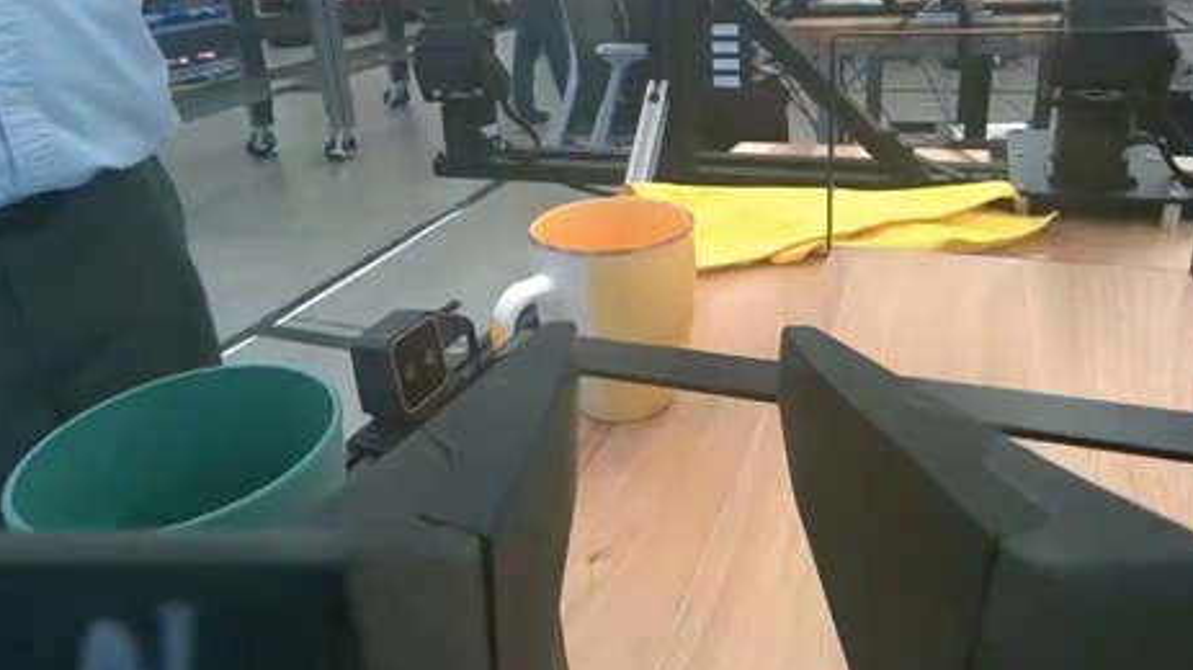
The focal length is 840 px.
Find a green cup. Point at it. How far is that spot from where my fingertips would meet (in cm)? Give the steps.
Where the fingertips would meet: at (693, 379), depth ≈ 10.9 cm
Green cup: at (207, 452), depth ≈ 27.4 cm
Forward = object depth - fingertip depth = 27.4 - 10.9 = 16.5 cm
Right of the fingertips ≈ -14.4 cm
Down from the fingertips ≈ 5.3 cm
Distance = sqrt(forward^2 + right^2 + down^2) = sqrt(16.5^2 + (-14.4)^2 + 5.3^2) = 22.5 cm
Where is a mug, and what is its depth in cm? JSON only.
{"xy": [648, 246], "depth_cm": 40.9}
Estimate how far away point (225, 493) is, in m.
0.276
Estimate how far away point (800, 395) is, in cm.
9.7
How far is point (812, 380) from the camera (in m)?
0.091
